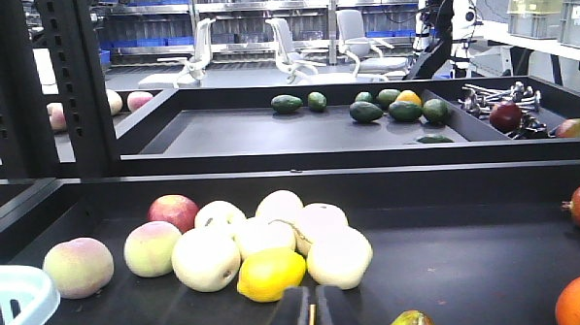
Q1. would 50 cm of forward travel leave the gripper short of the basket @ [29, 295]
A1. No.

Q2. teleop check: sideways distance from claw to the basket @ [29, 295]? Use a full sentence.
A2. The side-to-side move that centers the gripper on the basket @ [29, 295] is 21.7 cm left.

